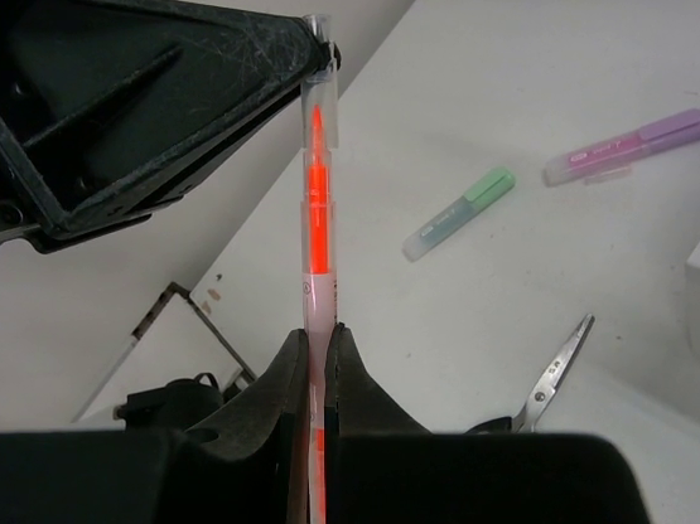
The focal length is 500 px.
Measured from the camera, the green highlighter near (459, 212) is 461 millimeters away.
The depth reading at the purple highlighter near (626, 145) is 402 millimeters.
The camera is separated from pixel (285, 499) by 61 millimeters.
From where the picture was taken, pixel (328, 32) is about 129 millimeters away.
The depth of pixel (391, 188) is 544 millimeters.
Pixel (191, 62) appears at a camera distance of 127 millimeters.
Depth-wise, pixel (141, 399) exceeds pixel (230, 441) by 294 millimeters.
